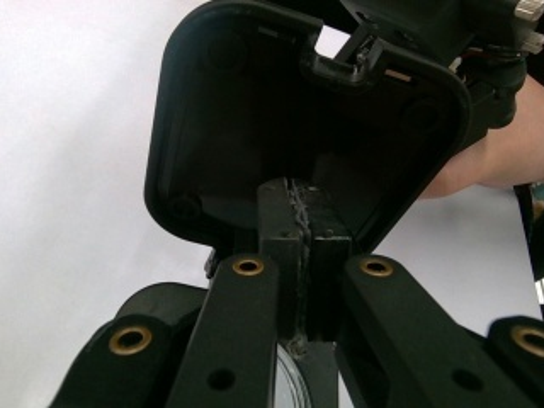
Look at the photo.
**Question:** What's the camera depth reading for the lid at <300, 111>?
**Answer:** That's 94 mm.

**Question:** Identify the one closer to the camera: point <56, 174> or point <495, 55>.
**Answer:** Should be point <495, 55>.

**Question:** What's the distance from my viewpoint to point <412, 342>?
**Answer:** About 56 mm from the camera.

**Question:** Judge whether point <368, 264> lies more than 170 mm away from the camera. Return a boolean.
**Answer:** false

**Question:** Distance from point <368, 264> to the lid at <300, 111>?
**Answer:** Roughly 42 mm in a straight line.

